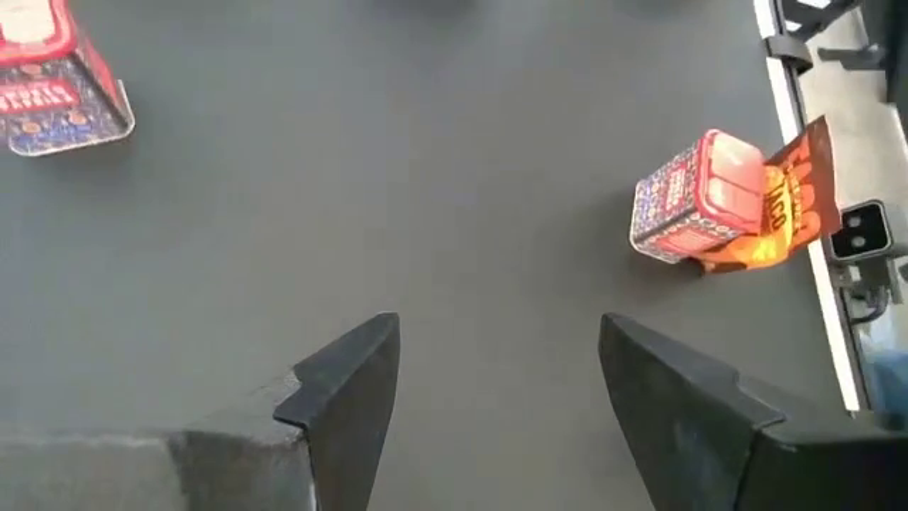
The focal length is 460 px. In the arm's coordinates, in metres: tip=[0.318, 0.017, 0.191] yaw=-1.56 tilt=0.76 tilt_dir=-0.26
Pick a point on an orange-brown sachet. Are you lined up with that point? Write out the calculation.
Orange-brown sachet: pixel (802, 217)
Going straight down, the gripper lands at: (396, 403)
Error right in the picture ≈ 0.233 m
Error up in the picture ≈ 0.105 m
Picture right, in the arm's axes = (cos(yaw), sin(yaw)) = (cos(-1.56), sin(-1.56)) = (0.011, -1.000)
Picture up, in the arm's axes = (-sin(yaw), cos(yaw)) = (1.000, 0.011)
Move = error right · picture right + error up · picture up = 0.233 · (0.011, -1.000) + 0.105 · (1.000, 0.011) = (0.108, -0.232) m
Target = tip + move = (0.318, 0.017) + (0.108, -0.232) = (0.426, -0.215) m
Length of the move = √(0.108² + (-0.232)²) = 0.256 m
Lined up (within 0.02 m)? 0.256 ≥ 0.02, so no
